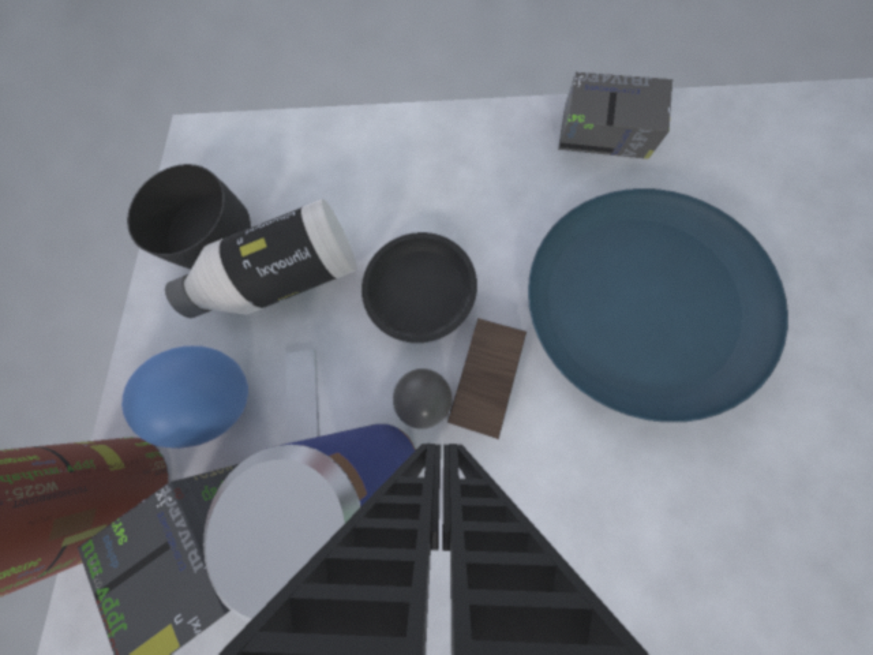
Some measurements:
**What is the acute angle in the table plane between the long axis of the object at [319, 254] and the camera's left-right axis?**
approximately 22°

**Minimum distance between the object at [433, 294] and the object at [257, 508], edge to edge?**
approximately 6 cm

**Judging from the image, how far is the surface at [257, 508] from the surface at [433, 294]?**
approximately 18 cm

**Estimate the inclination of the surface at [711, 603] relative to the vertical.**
approximately 90°

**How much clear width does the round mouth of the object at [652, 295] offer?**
approximately 16 cm

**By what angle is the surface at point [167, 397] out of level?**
approximately 23°

